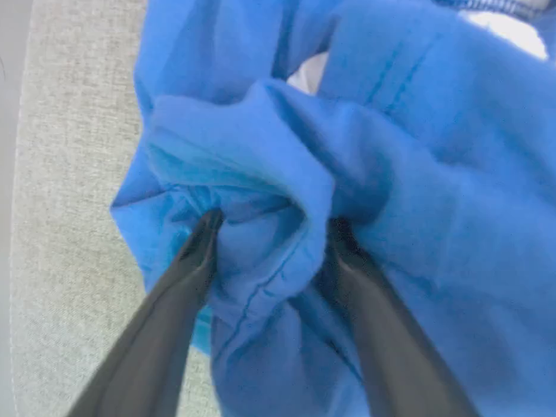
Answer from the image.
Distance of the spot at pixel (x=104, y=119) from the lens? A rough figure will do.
12 cm
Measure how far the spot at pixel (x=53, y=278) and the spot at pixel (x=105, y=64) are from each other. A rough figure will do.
11 cm
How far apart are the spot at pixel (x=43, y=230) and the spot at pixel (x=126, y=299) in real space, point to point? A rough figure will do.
6 cm
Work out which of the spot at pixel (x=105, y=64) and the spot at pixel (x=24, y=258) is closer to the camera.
The spot at pixel (x=105, y=64)
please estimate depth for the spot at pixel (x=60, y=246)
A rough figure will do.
13 cm
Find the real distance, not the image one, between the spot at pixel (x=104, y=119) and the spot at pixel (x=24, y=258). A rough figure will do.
9 cm
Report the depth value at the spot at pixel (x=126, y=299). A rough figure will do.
13 cm
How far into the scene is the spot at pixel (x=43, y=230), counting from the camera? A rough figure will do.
14 cm
